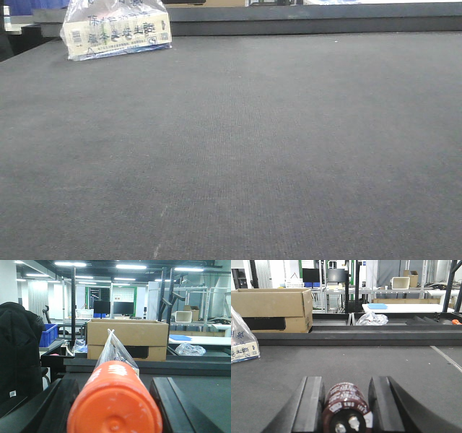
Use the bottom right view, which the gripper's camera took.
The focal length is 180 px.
The dark table mat seen at column 375, row 361 lies at roughly 797 millimetres from the camera.
The distance between the lens and the dark maroon cylindrical capacitor seen at column 346, row 404 is 89 millimetres.
Relative to the camera, the point at column 408, row 400 sits at a depth of 87 millimetres.
Along the camera's viewing axis, the point at column 395, row 354 is 856 millimetres out.
Comparing the point at column 280, row 323 and the point at column 297, row 290, the smaller distance from the camera belongs to the point at column 280, row 323.
As the crow flies, the dark maroon cylindrical capacitor seen at column 346, row 404 to the dark table mat seen at column 375, row 361 is 724 millimetres.
Depth-wise, the point at column 454, row 316 exceeds the point at column 384, row 399 by 1596 millimetres.
The range from the camera to the point at column 426, row 367 is 744 millimetres.
